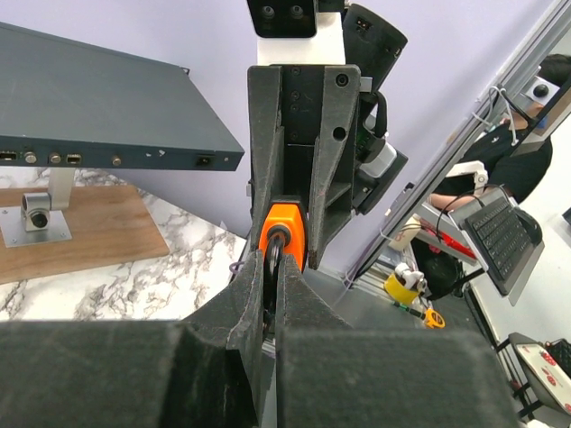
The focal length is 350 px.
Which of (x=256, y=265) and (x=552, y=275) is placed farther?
(x=552, y=275)

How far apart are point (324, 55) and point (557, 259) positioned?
277.0cm

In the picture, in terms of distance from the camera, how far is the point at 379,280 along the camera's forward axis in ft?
3.407

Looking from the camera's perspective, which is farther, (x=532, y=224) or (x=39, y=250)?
(x=532, y=224)

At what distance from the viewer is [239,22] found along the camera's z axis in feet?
2.248

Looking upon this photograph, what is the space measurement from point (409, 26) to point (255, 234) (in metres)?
0.634

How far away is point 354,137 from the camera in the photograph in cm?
22.4

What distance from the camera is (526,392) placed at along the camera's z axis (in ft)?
6.761

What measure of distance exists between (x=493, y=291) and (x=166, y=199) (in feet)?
8.981

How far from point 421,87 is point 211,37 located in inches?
17.02

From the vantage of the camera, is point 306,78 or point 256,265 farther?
point 306,78

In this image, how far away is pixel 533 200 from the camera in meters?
2.620

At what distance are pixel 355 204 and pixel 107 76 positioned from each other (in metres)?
0.454

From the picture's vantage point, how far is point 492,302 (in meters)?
2.710

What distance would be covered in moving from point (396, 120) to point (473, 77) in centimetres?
16.1

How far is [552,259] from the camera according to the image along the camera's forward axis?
2335 millimetres

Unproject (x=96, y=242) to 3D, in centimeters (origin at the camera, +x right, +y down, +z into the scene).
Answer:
(-36.9, 5.6, 68.6)

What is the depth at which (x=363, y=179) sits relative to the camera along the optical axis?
0.601 metres

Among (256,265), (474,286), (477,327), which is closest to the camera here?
(256,265)

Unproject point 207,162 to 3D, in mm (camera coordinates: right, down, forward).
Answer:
(-123, -80, 554)

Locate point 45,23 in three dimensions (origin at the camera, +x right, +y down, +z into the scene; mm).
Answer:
(-499, -395, 737)

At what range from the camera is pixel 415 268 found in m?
1.172

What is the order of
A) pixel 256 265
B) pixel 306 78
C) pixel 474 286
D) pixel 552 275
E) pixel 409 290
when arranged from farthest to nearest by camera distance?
pixel 474 286 > pixel 552 275 > pixel 409 290 > pixel 306 78 > pixel 256 265
